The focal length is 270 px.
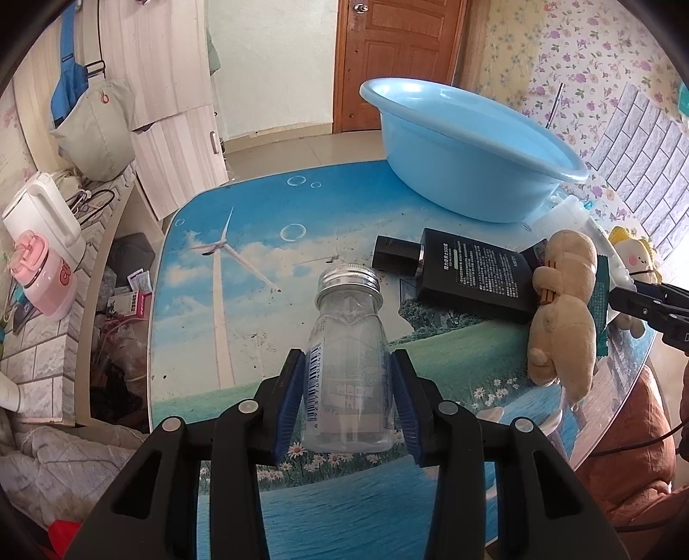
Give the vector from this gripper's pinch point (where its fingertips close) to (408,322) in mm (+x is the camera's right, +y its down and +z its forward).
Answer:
(39, -14, 31)

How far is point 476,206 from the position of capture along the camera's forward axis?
8.00 inches

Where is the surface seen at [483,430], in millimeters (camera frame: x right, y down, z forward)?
(44, 45, 67)

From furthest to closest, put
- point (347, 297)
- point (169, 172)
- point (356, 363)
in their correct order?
point (169, 172), point (347, 297), point (356, 363)

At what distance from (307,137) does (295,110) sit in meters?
0.204

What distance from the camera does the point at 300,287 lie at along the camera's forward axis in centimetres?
17.5

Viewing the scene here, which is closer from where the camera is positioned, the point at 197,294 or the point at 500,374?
the point at 500,374

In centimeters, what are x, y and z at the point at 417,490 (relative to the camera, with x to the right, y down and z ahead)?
(3.7, 10.3, 10.3)

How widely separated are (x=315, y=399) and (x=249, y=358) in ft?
0.227

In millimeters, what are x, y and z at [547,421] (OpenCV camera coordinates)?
(128, 84, 116)

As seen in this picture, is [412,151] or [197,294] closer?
[197,294]

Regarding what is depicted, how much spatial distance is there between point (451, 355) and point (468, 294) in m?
0.038

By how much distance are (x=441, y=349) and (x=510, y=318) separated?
56mm

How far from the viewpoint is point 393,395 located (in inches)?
3.81

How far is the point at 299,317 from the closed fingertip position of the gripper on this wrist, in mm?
46

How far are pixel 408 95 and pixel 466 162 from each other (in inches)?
6.95

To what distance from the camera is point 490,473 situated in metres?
0.104

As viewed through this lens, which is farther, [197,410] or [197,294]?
[197,294]

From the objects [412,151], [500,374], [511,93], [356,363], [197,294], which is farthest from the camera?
[511,93]

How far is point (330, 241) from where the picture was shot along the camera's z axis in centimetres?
20.0

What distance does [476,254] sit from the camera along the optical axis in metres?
0.168

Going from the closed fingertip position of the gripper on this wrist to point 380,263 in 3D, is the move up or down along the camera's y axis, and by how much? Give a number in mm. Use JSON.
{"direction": "up", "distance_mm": 51}

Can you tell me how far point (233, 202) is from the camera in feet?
0.757

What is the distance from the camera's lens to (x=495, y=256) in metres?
0.168

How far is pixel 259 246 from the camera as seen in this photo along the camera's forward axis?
196 mm

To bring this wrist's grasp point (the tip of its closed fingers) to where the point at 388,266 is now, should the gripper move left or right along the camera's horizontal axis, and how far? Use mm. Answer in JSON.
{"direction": "right", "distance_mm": 28}

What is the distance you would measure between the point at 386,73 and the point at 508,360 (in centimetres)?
176.9
